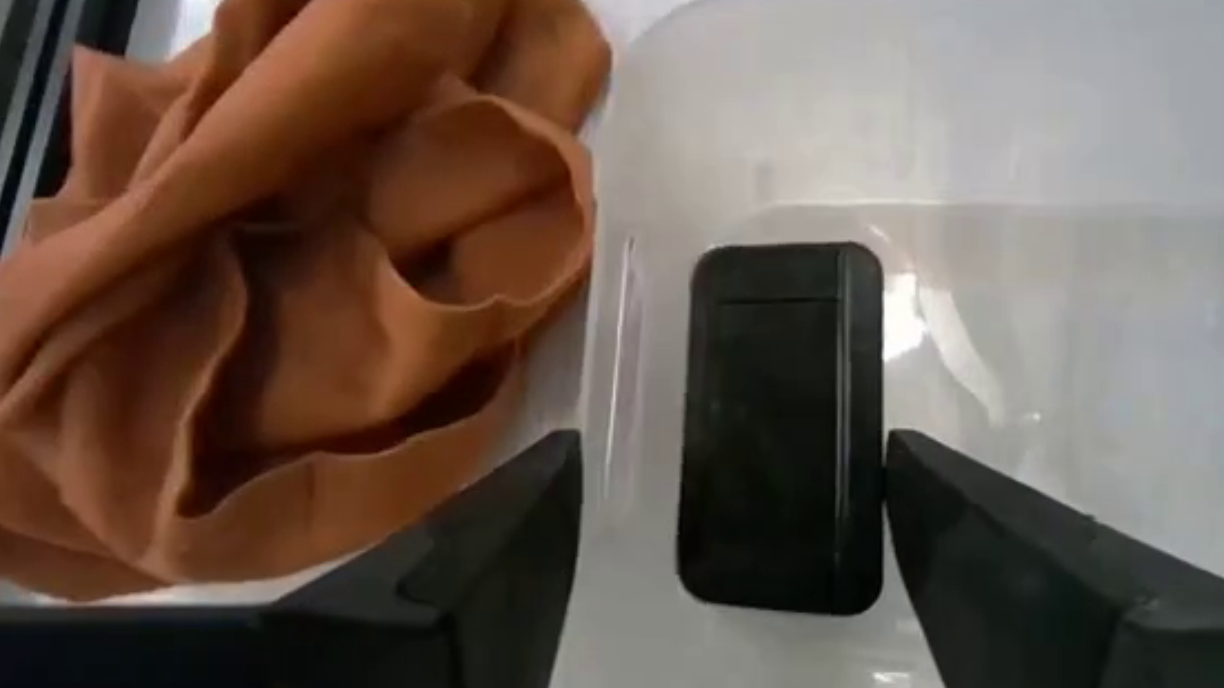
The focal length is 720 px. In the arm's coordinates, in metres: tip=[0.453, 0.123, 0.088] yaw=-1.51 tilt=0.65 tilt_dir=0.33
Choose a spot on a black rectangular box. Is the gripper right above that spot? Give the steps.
Black rectangular box: pixel (780, 425)
Where the gripper would land: (743, 467)
Error right in the image ≈ 0.005 m
Error up in the image ≈ 0.007 m
Image right, in the arm's axes = (cos(yaw), sin(yaw)) = (cos(-1.51), sin(-1.51)) = (0.061, -0.998)
Image up, in the arm's axes = (-sin(yaw), cos(yaw)) = (0.998, 0.061)
Move = error right * image right + error up * image up = 0.005 * (0.061, -0.998) + 0.007 * (0.998, 0.061) = (0.007, -0.005) m
Goal = tip + move = (0.453, 0.123) + (0.007, -0.005) = (0.460, 0.118) m
Length of the move = sqrt(0.007^2 + (-0.005)^2) = 0.009 m
Lined up (within 0.02 m)? 0.009 < 0.02, so yes
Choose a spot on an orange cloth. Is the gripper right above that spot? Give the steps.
Orange cloth: pixel (296, 269)
Where the gripper would land: (743, 467)
Error right in the image ≈ -0.120 m
Error up in the image ≈ 0.058 m
Image right, in the arm's axes = (cos(yaw), sin(yaw)) = (cos(-1.51), sin(-1.51)) = (0.061, -0.998)
Image up, in the arm's axes = (-sin(yaw), cos(yaw)) = (0.998, 0.061)
Move = error right * image right + error up * image up = -0.120 * (0.061, -0.998) + 0.058 * (0.998, 0.061) = (0.051, 0.123) m
Goal = tip + move = (0.453, 0.123) + (0.051, 0.123) = (0.504, 0.246) m
Length of the move = sqrt(0.051^2 + 0.123^2) = 0.133 m
Lined up (within 0.02 m)? 0.133 >= 0.02, so no
